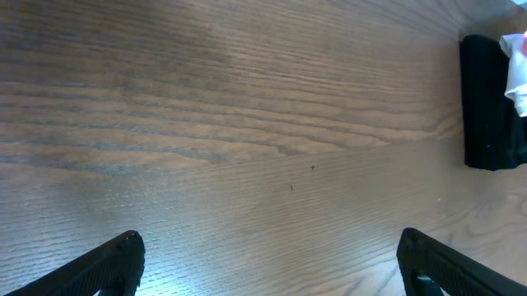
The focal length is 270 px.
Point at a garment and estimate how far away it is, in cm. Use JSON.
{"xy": [495, 127], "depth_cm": 50.7}
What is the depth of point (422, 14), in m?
0.474
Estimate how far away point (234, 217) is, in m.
0.267
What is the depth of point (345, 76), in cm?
36.0
